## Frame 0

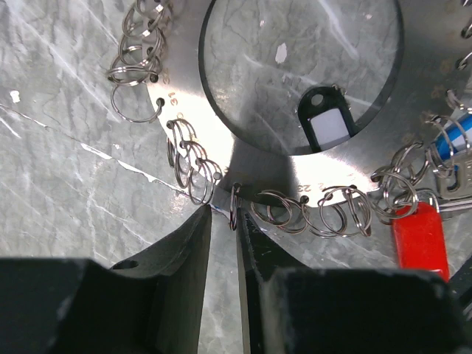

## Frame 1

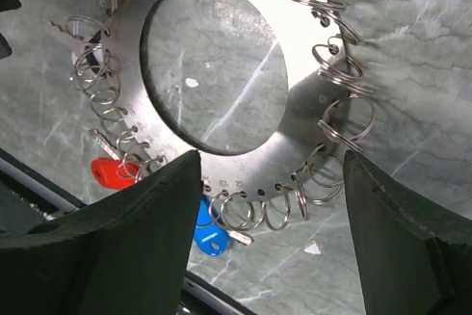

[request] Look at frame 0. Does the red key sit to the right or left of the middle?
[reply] Right.
